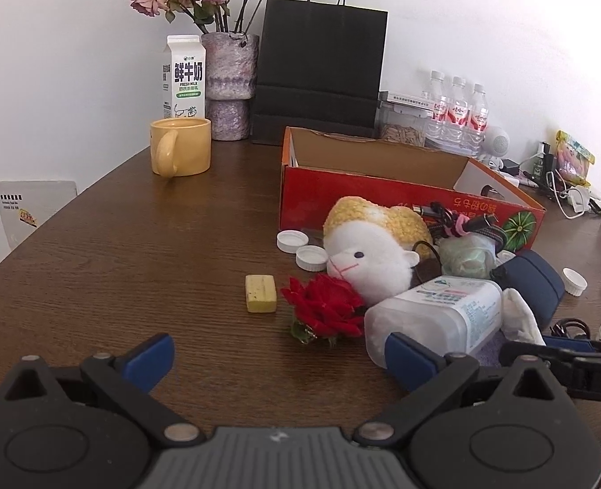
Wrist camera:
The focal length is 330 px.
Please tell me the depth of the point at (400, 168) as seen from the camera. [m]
0.538 m
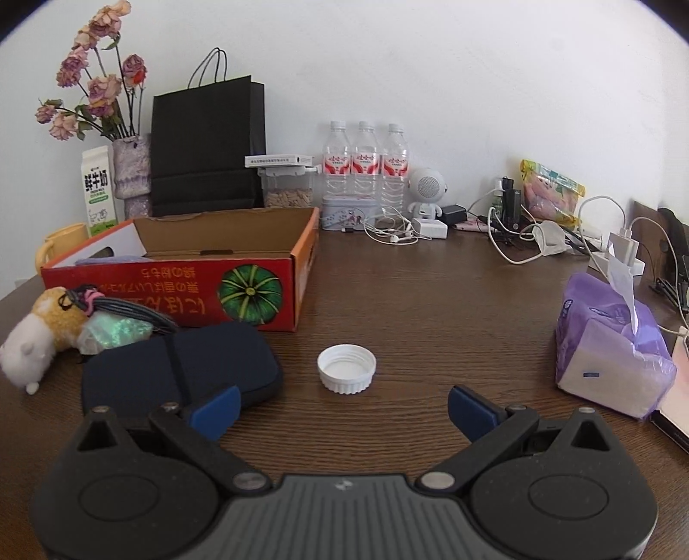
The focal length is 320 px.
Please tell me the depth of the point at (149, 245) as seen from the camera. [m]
0.471 m
